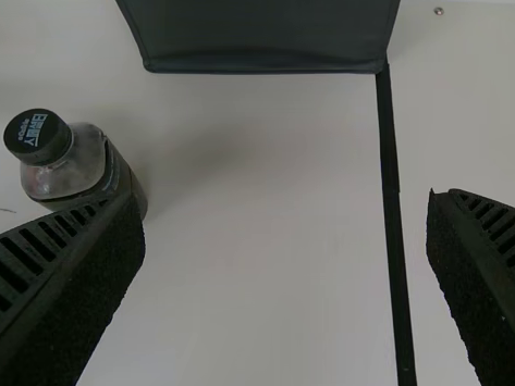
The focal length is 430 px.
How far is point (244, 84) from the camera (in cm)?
52.6
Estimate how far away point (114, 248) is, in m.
0.10
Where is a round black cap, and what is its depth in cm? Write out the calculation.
Position in the image: (37, 137)
Edge pixels: (17, 116), (58, 158)
Apparent size = sqrt((58 - 17)**2 + (158 - 116)**2) = 59 px
True size ~ 4.1 cm
Depth = focal length * true size / apparent size = 430 * 4.1 / 59 = 29.9 cm
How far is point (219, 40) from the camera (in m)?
0.48
